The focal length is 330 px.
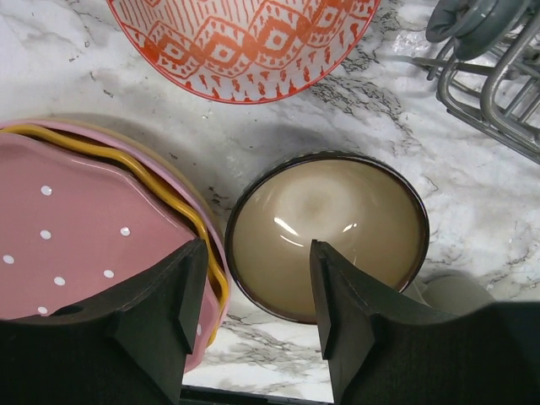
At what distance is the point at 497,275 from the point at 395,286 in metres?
0.128

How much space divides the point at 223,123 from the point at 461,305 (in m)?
0.204

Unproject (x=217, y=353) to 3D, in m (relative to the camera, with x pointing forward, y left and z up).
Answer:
(0.311, 0.053, -0.139)

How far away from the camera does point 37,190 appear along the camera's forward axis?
0.180m

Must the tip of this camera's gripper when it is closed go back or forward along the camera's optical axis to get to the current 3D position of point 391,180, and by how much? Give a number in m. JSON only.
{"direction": "forward", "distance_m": 0.019}

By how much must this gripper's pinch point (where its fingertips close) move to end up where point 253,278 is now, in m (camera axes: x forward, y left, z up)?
(0.054, 0.005, -0.025)

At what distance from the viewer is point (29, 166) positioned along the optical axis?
0.172m

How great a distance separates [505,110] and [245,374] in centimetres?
30.8

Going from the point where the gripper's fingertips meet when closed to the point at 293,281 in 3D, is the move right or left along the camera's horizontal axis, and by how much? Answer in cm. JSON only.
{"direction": "right", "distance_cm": 2.0}

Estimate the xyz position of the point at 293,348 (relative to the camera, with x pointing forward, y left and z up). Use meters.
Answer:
(0.307, -0.019, -0.132)

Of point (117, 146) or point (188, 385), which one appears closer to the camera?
point (117, 146)

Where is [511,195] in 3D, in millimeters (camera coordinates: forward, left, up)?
(234, -171, 8)

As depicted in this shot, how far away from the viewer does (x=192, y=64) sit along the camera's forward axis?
6.27 inches

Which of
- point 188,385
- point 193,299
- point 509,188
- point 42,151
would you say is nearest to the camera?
point 193,299

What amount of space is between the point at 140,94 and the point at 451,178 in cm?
21.5

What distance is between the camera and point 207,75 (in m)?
0.159

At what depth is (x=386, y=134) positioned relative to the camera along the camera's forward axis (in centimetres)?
21.5

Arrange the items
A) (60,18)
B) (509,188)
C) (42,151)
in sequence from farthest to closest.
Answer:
(509,188) > (60,18) > (42,151)

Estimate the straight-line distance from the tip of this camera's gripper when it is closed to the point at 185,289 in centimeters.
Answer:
4.5

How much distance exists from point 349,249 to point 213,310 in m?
0.101

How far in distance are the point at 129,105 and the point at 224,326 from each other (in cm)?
19.6

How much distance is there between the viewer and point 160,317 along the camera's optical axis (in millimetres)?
89

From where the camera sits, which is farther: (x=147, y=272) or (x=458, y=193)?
(x=458, y=193)

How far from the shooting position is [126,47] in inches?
7.60

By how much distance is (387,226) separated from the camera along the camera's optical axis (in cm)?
20.4

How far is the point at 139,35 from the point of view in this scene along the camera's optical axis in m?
0.143
